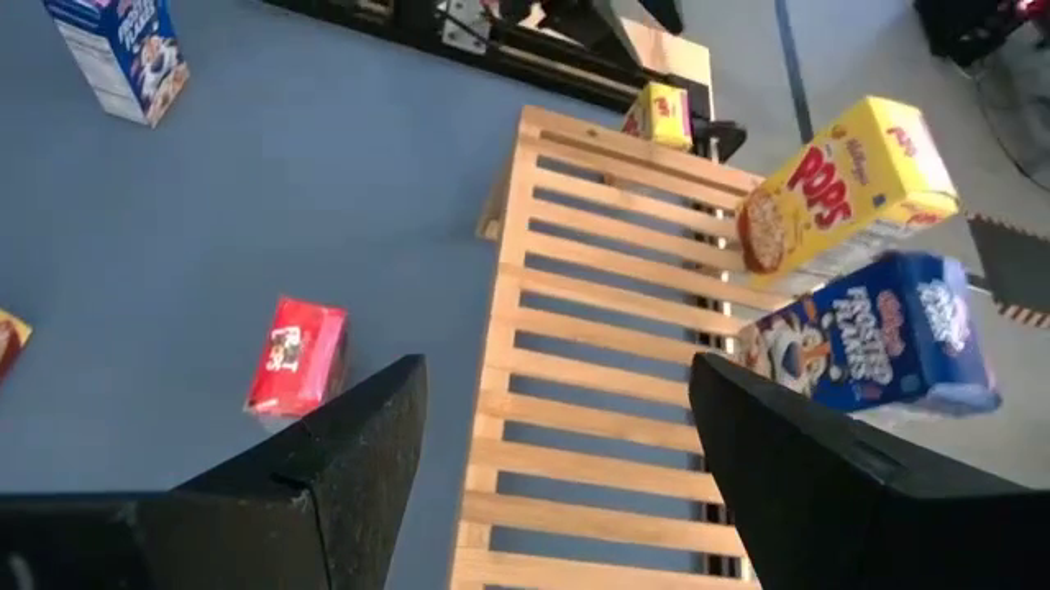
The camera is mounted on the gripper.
Taking its longest dimension, the blue cereal box at column 870, row 344 measures about 11.7 centimetres.
In reality, the blue cereal box at column 870, row 344 is 7.3 centimetres wide.
Checking the blue cereal box at column 870, row 344 against the red cereal box at column 301, row 371, the farther from the camera turns out to be the red cereal box.
